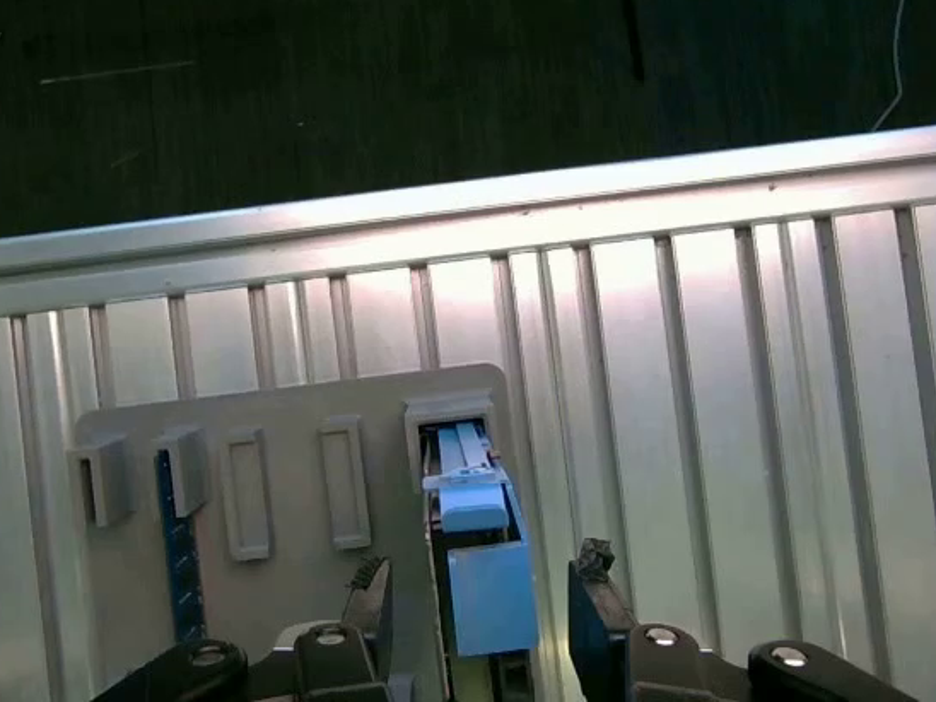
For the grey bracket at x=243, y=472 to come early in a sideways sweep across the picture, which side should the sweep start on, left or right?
left
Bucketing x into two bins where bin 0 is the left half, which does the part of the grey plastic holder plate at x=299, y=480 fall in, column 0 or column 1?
column 0
